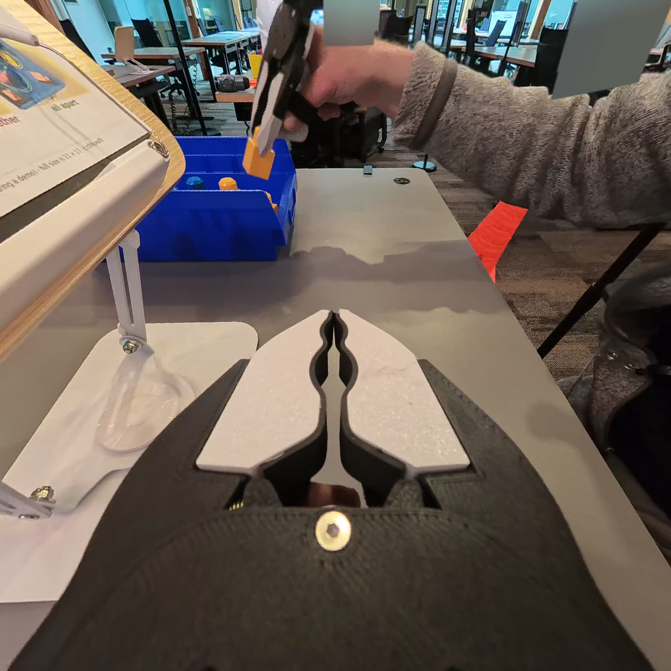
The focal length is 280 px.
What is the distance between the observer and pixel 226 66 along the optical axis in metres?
4.344

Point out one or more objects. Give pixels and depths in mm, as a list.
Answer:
- grey desk (381, 232): 454 mm

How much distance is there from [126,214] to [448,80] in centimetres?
34.9

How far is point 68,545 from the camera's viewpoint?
0.183 meters

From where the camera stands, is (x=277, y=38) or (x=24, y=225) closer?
(x=24, y=225)

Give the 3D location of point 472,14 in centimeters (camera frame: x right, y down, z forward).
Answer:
(156.8, -366.5, 321.7)

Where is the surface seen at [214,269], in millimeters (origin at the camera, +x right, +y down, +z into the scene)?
(-167, -90, 387)

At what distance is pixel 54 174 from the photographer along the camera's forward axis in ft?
0.458

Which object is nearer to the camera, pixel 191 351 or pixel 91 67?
pixel 91 67

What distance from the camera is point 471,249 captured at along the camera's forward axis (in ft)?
1.386

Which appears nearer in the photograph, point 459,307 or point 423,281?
point 459,307

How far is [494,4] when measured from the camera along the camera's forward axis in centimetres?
430.1

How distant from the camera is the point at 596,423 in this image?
30.4 cm

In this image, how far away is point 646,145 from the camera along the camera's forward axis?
0.265 m

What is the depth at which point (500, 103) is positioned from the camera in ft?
1.005

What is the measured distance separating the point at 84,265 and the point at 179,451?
121 mm

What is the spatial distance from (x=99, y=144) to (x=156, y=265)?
0.824 feet

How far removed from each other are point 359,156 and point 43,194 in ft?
7.305
